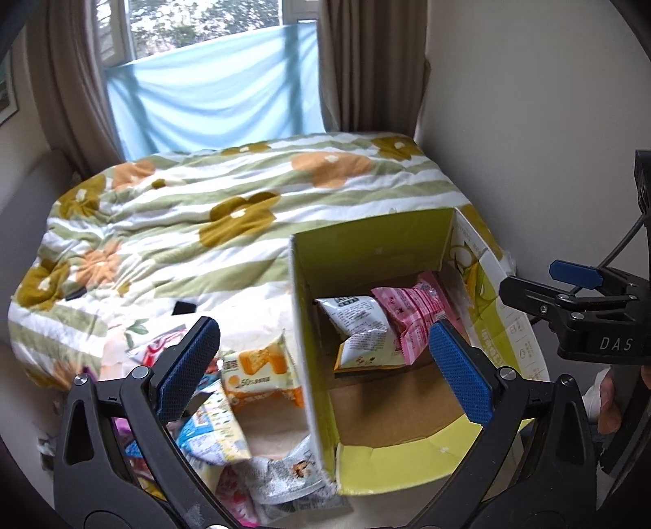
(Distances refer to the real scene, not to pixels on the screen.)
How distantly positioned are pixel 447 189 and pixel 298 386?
872mm

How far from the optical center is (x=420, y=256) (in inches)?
15.22

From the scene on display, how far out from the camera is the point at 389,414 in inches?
10.53

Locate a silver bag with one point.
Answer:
(285, 476)

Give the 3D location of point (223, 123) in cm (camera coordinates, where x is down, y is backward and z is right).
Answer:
(-73.0, -124.9, -60.7)

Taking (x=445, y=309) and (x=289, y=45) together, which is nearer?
(x=445, y=309)

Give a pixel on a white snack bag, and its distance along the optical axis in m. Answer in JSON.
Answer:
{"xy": [358, 326], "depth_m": 0.289}

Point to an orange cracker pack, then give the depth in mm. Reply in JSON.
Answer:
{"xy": [261, 379], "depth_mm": 265}

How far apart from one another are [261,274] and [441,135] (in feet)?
3.515

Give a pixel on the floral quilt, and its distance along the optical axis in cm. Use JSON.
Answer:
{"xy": [204, 228], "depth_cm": 77.5}

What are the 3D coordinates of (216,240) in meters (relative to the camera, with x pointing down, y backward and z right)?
(-0.026, -0.732, -0.346)

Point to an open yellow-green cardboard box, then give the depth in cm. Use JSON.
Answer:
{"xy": [366, 244], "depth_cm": 35.7}

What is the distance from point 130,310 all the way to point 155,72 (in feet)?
4.123

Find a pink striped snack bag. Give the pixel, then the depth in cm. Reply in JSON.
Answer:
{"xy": [411, 313], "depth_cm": 29.8}

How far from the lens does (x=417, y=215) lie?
0.344 metres

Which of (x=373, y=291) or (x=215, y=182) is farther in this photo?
(x=215, y=182)

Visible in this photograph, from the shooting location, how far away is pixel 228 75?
41.60 inches

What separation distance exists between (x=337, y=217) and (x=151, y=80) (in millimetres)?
1328

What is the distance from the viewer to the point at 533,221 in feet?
2.078

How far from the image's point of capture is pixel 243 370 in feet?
0.894

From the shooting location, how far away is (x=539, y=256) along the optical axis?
0.621 metres

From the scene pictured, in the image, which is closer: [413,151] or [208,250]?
[208,250]

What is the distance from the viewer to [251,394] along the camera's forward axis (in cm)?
25.7
